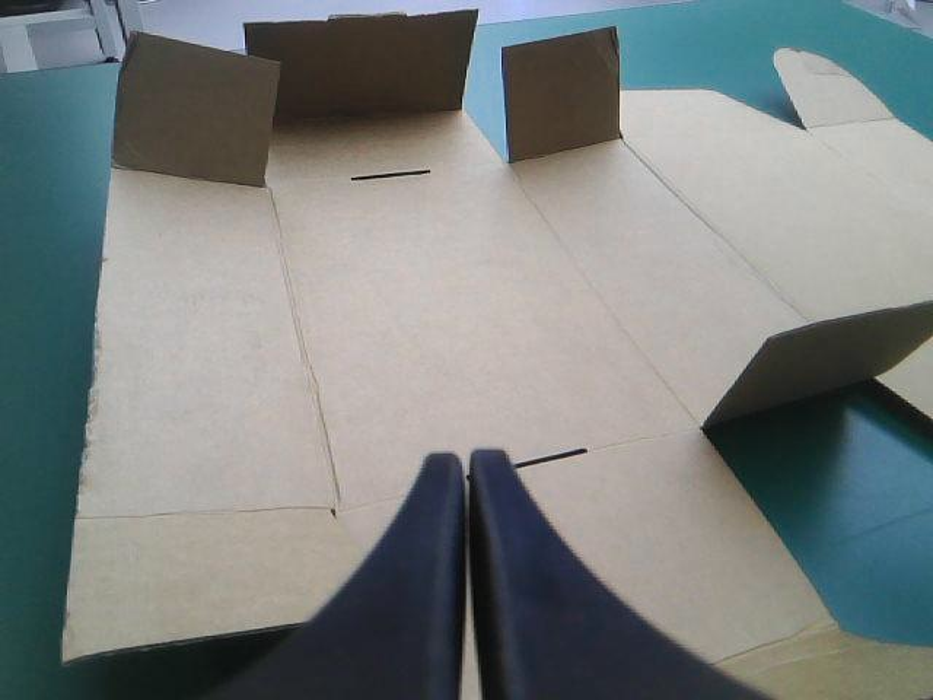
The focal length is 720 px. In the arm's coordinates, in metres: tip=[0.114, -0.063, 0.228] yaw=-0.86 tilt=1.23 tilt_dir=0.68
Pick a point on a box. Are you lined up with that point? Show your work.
Box: at (438, 320)
Going straight down, the gripper lands: below the picture
Offset right in the picture ≈ 0.000 m
Offset up in the picture ≈ 0.244 m
Picture right, in the arm's axes = (cos(yaw), sin(yaw)) = (cos(-0.86), sin(-0.86)) = (0.652, -0.758)
Picture up, in the arm's axes = (-sin(yaw), cos(yaw)) = (0.758, 0.652)
Move = offset right × picture right + offset up × picture up = 0.000 × (0.652, -0.758) + 0.244 × (0.758, 0.652) = (0.185, 0.159) m
Goal = tip + move = (0.114, -0.063) + (0.185, 0.159) = (0.299, 0.096) m
Distance to move = √(0.185² + 0.159²) = 0.244 m
Lined up (within 0.02 m)? 0.244 ≥ 0.02, so no
